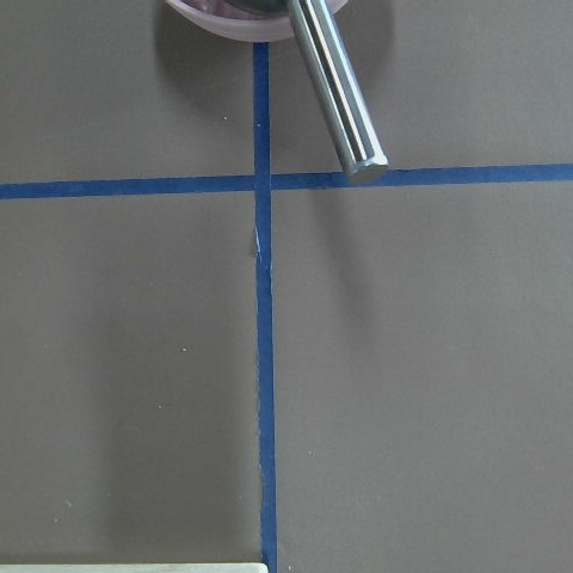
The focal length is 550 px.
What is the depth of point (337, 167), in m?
0.342
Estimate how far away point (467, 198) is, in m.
0.336
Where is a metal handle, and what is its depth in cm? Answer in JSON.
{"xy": [363, 158], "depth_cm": 22.6}
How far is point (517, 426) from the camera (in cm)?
33.3
